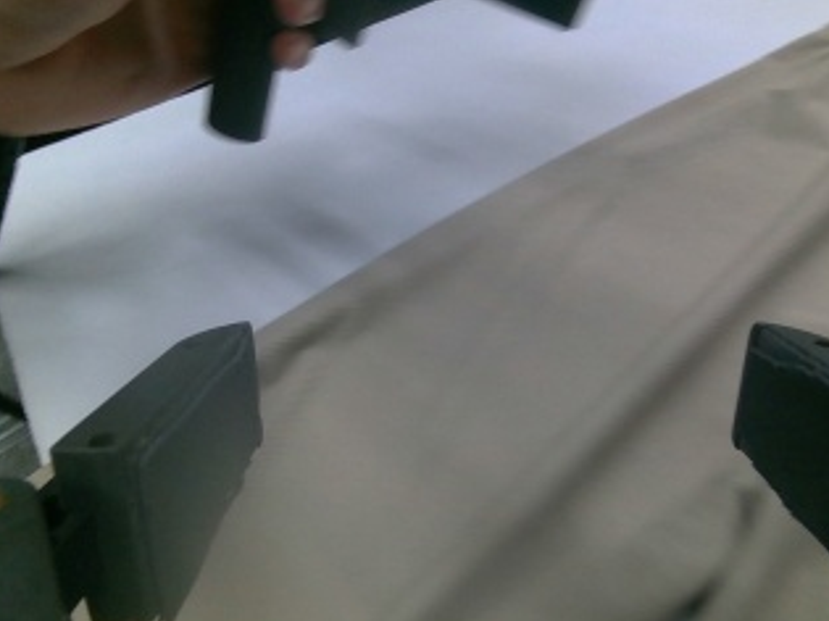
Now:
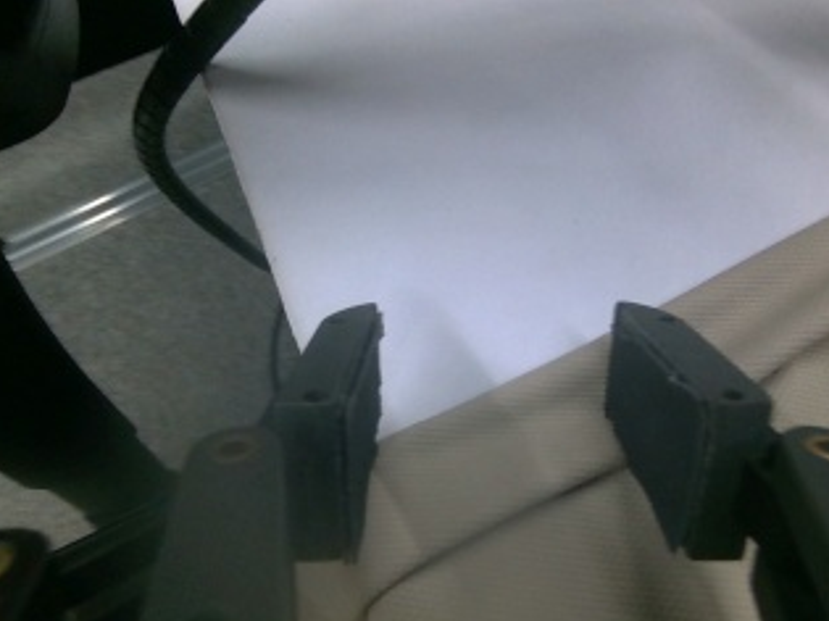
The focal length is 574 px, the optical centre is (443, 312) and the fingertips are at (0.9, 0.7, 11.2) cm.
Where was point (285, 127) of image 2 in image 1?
[64, 302]
